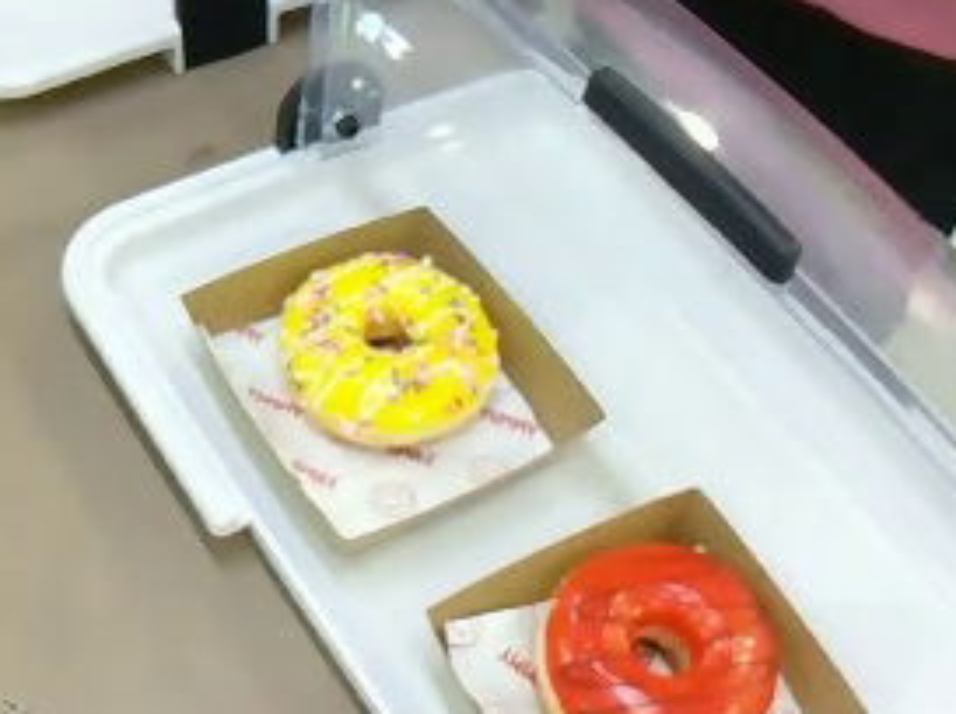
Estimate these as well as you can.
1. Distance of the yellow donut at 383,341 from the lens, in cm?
It's 54.8 centimeters away.
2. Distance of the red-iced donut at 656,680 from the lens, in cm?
It's 43.9 centimeters away.
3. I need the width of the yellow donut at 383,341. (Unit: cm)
Close to 8.8 centimeters.
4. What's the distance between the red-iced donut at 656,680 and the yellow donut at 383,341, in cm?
About 19.3 centimeters, straight-line.
